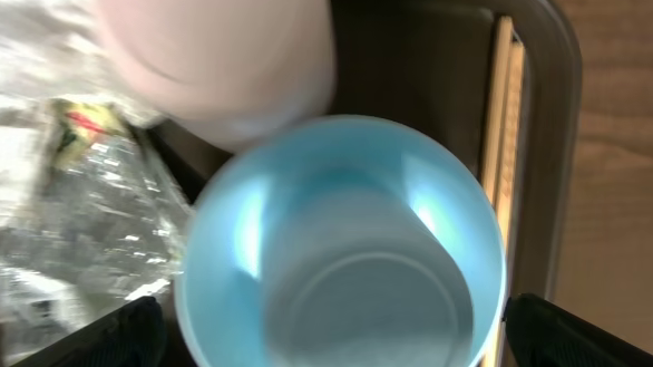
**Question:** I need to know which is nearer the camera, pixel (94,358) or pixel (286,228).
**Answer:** pixel (94,358)

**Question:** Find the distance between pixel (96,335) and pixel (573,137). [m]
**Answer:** about 0.210 m

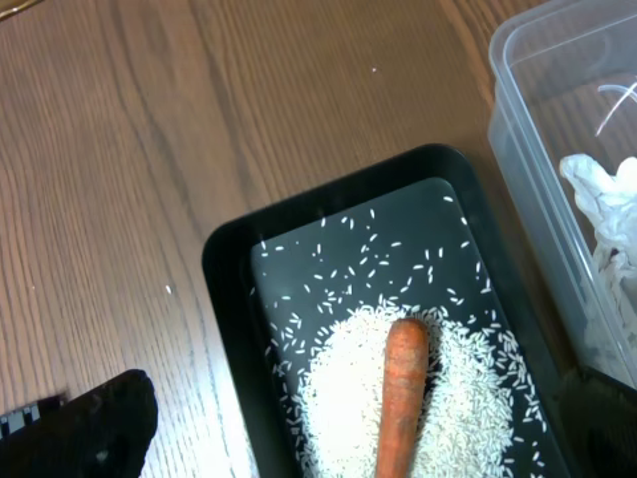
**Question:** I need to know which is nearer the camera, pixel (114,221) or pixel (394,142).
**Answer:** pixel (394,142)

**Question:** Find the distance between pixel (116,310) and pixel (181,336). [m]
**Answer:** about 0.061 m

